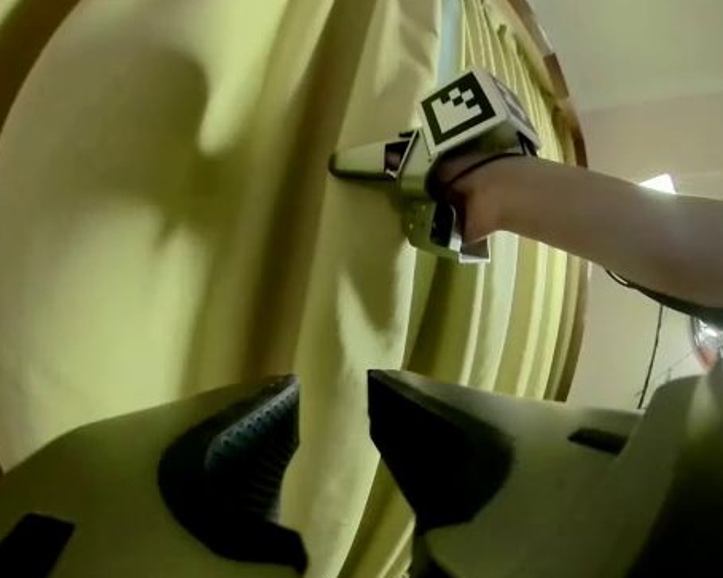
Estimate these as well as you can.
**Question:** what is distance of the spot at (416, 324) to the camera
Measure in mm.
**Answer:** Estimated at 381 millimeters.

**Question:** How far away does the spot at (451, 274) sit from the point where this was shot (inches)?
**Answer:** Close to 14.5 inches.

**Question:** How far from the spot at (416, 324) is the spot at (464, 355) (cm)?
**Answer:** 9.8 centimeters or so.

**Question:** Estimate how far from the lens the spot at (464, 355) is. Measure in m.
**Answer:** 0.384 meters or so.

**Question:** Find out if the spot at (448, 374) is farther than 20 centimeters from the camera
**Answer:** Yes

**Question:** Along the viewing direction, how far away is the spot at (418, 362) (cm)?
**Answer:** It's 39.4 centimeters away.

